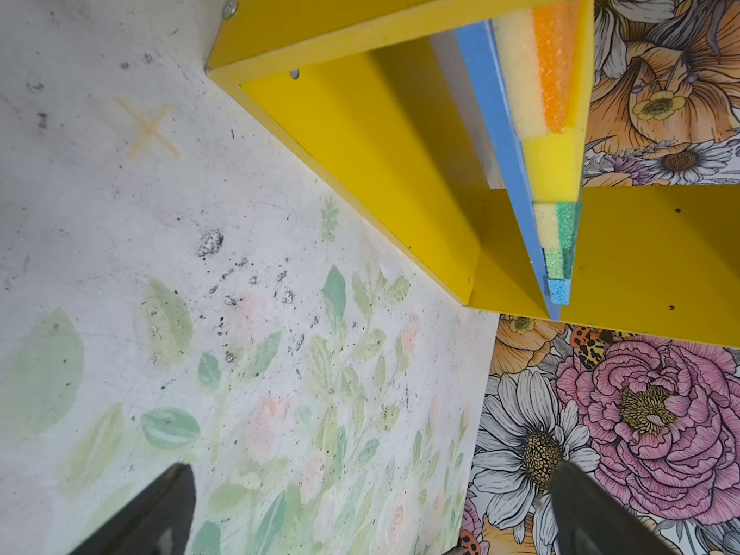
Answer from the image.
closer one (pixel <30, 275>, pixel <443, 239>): pixel <30, 275>
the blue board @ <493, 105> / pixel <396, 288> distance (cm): 25.2
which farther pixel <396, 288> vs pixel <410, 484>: pixel <410, 484>
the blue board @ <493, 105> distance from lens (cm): 16.2
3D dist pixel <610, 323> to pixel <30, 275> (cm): 58.3
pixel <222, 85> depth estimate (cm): 20.1
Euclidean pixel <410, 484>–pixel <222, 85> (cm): 47.6
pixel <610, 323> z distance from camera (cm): 49.6
